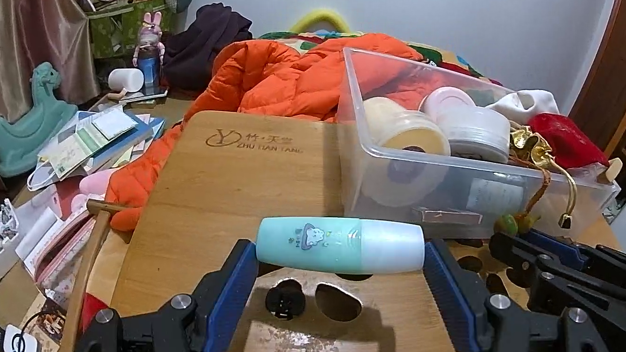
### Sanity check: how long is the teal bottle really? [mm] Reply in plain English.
It's 64 millimeters long.

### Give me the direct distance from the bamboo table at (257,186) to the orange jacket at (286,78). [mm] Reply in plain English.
They're about 229 millimeters apart.

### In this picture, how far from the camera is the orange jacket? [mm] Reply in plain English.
About 380 millimeters from the camera.

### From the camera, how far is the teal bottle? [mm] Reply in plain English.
The camera is 101 millimeters from the teal bottle.

